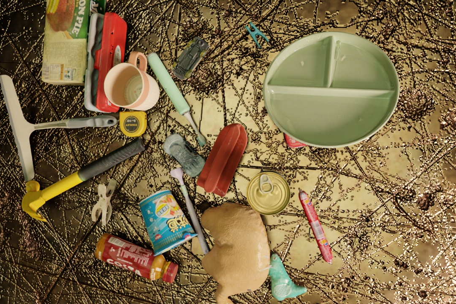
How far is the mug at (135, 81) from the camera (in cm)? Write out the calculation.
Edges: (133, 51), (133, 110)
Physical size parallel to the image plane ≈ 11.9 cm
Size in pixels = 110 − 51 = 59 px
Focal length ≈ 390 px
Distance = focal length × physical size / size in pixels = 390 × 11.9 / 59 = 78.7 cm
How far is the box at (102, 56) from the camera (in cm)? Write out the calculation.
Edges: (109, 12), (100, 112)
Physical size parallel to the image plane ≈ 21.0 cm
Size in pixels = √((109 − 100)² + (112 − 12)²) = 100 px
Distance = focal length × physical size / size in pixels = 390 × 21.0 / 100 = 81.9 cm
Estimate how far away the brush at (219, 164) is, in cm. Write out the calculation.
Edges: (238, 123), (209, 192)
Physical size parallel to the image plane ≈ 14.6 cm
Size in pixels = √((238 − 209)² + (192 − 123)²) = 75 px
Distance = focal length × physical size / size in pixels = 390 × 14.6 / 75 = 75.9 cm
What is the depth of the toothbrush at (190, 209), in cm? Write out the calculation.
Edges: (175, 168), (209, 251)
Physical size parallel to the image plane ≈ 18.5 cm
Size in pixels = √((209 − 175)² + (251 − 168)²) = 90 px
Distance = focal length × physical size / size in pixels = 390 × 18.5 / 90 = 80.2 cm
